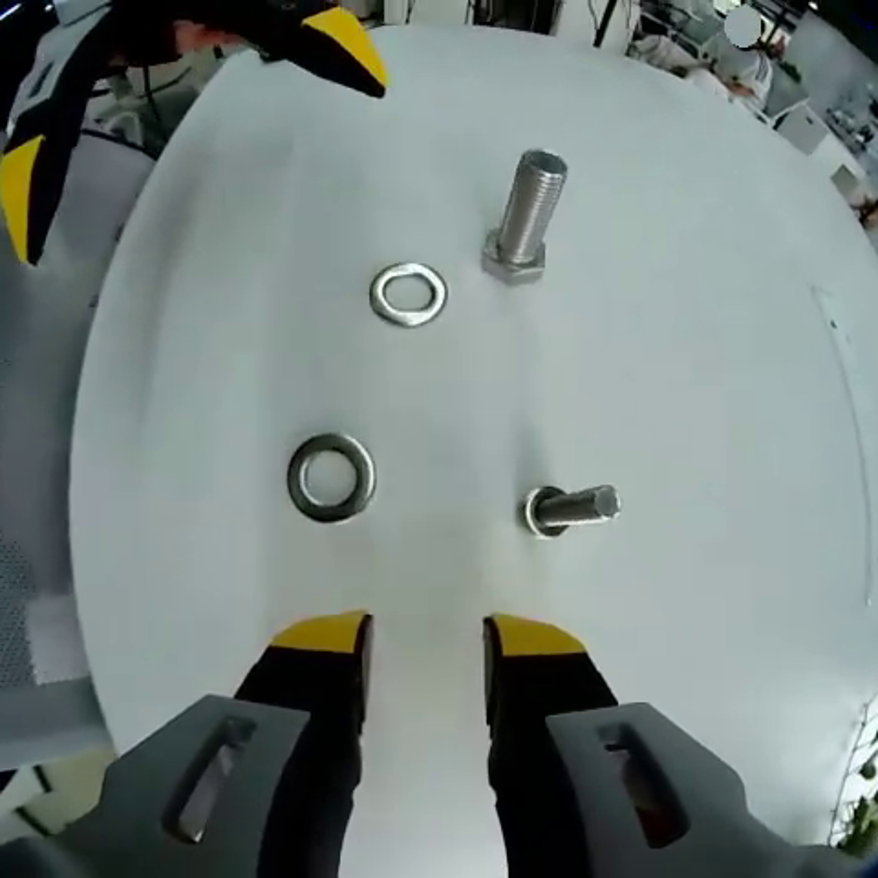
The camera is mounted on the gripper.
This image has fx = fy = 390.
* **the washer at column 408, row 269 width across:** 3.5 centimetres
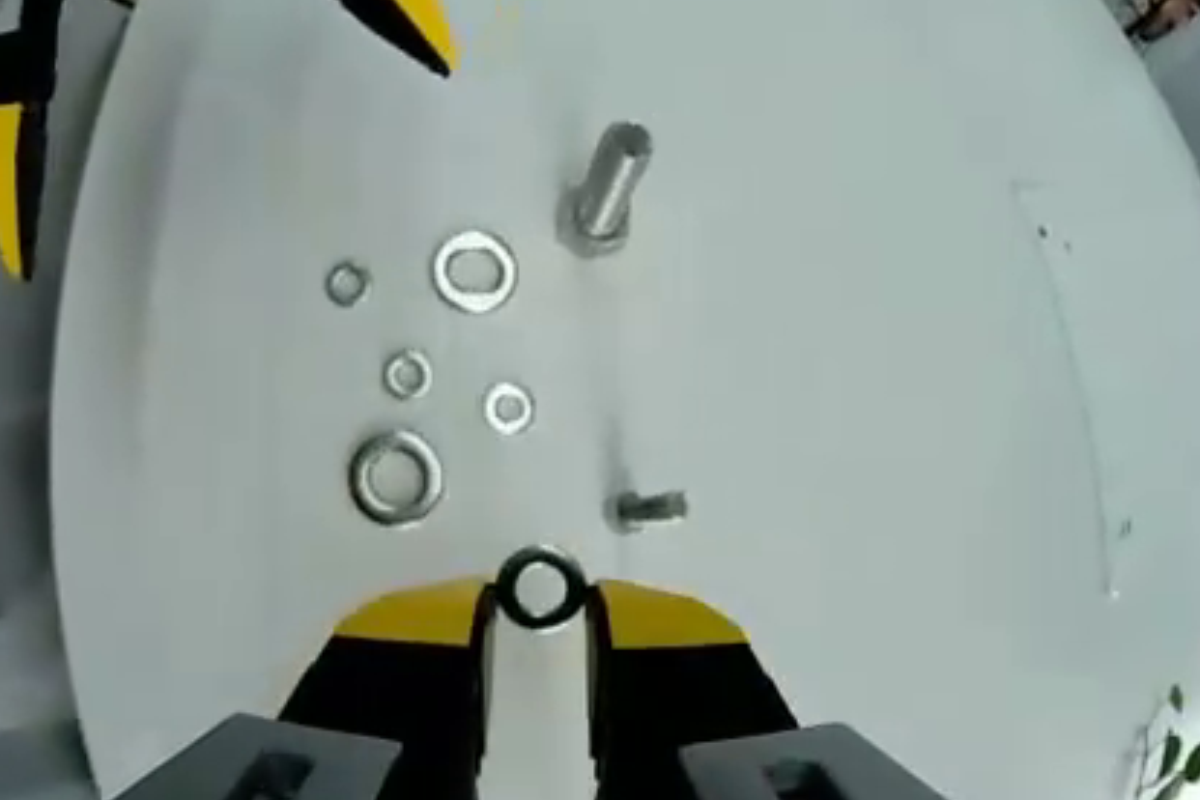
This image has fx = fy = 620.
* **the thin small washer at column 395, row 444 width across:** 3.4 centimetres
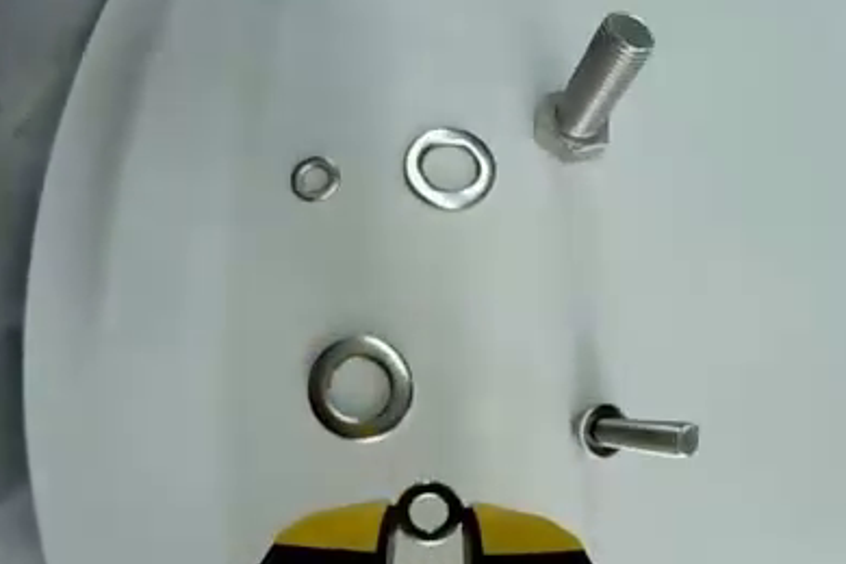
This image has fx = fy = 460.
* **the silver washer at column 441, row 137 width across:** 3.3 centimetres
